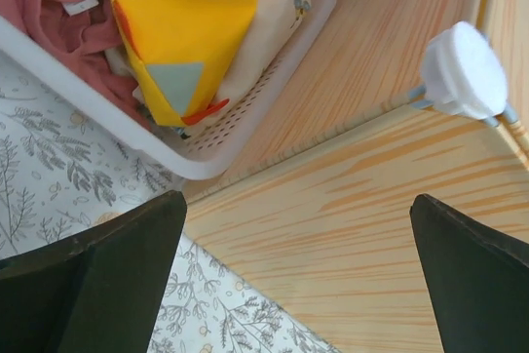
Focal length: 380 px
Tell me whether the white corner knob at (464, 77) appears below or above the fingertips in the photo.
The white corner knob at (464, 77) appears above the fingertips in the photo.

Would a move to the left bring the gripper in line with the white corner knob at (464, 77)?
No.

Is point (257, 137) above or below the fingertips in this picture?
Point (257, 137) appears above the fingertips in the picture.

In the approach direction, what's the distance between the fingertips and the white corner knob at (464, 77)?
About 21mm, forward only.

